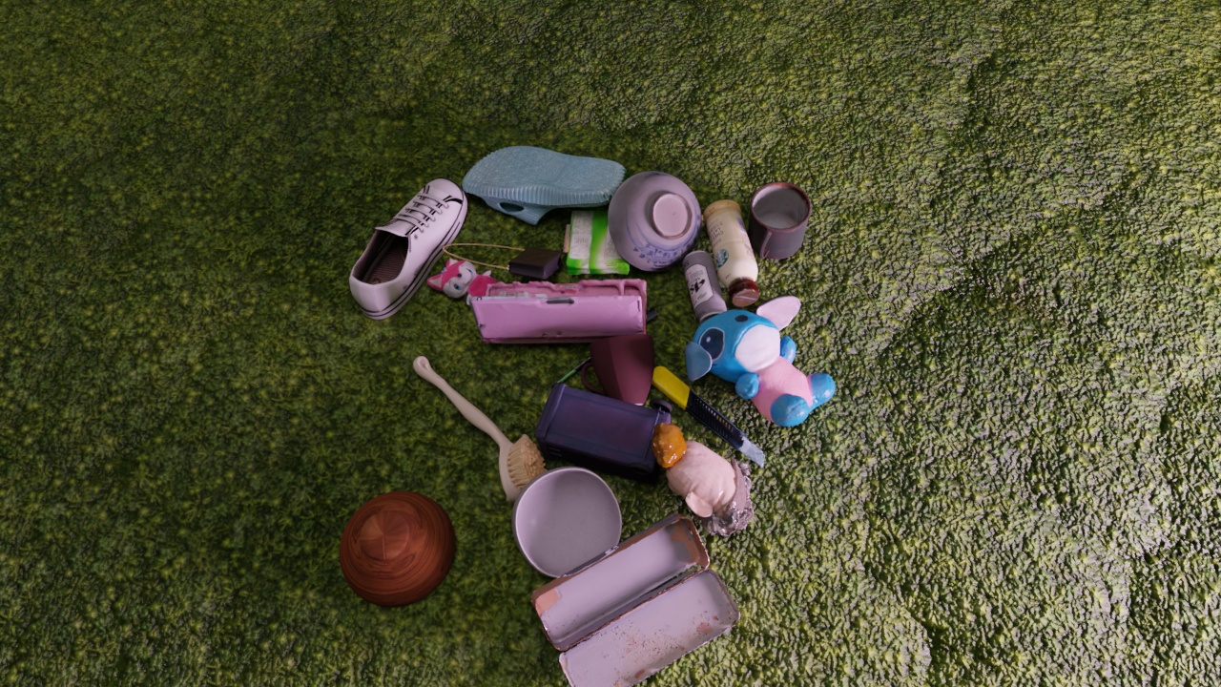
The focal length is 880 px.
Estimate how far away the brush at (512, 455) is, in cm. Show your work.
Opposite edges: (421, 355), (519, 493)
True size parallel to the image plane ≈ 22.6 cm
Apparent size = √((519 - 421)² + (493 - 355)²) = 169 px
Distance = focal length × true size / apparent size = 880 × 22.6 / 169 = 117.7 cm
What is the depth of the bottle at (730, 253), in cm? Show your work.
Opposite edges: (720, 199), (747, 306)
True size parallel to the image plane ≈ 15.7 cm
Apparent size = √((747 - 720)² + (306 - 199)²) = 110 px
Distance = focal length × true size / apparent size = 880 × 15.7 / 110 = 125.6 cm
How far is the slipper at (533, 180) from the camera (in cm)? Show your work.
Opposite edges: (466, 173), (610, 199)
True size parallel to the image plane ≈ 22.1 cm
Apparent size = √((610 - 466)² + (199 - 173)²) = 146 px
Distance = focal length × true size / apparent size = 880 × 22.1 / 146 = 133.2 cm
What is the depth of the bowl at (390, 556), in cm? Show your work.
Opposite edges: (339, 548), (456, 548)
True size parallel to the image plane ≈ 14.6 cm
Apparent size = 456 - 339 = 117 px
Distance = focal length × true size / apparent size = 880 × 14.6 / 117 = 109.8 cm
